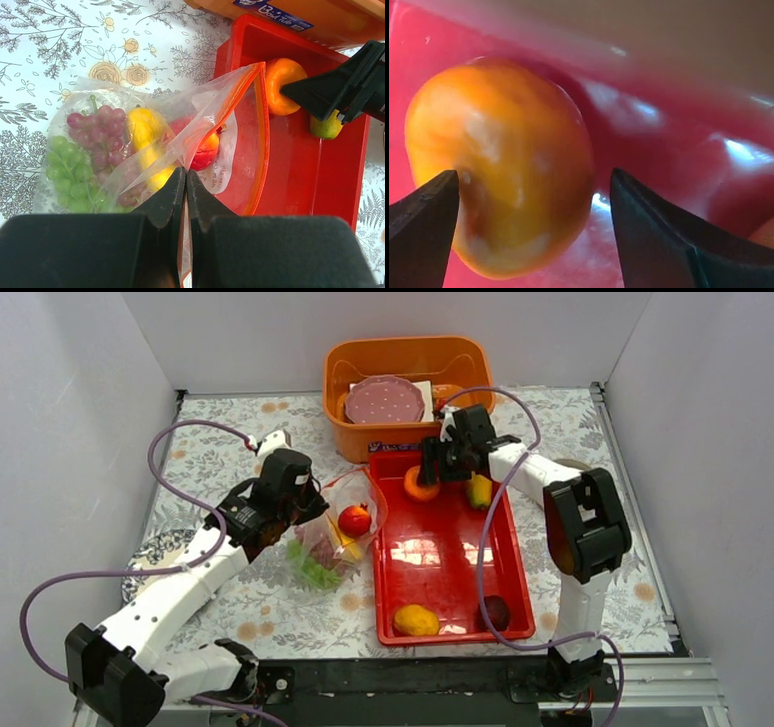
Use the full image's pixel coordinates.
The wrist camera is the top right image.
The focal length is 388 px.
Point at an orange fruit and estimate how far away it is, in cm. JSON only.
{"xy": [504, 159], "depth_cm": 12.1}
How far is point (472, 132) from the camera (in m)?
0.12
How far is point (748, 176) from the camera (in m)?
0.16
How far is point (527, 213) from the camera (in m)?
0.12
